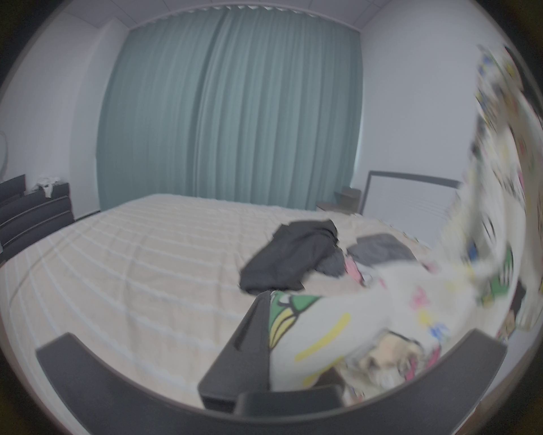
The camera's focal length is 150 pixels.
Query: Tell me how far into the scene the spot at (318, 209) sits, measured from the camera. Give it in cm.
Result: 158.4
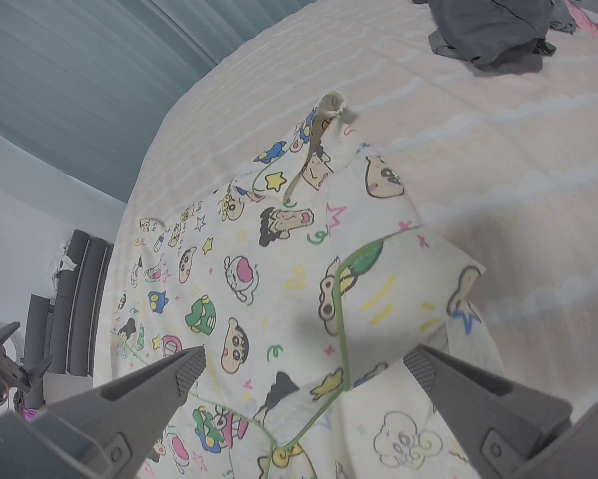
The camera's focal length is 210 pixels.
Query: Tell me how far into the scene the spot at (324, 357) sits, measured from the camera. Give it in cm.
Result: 13.6
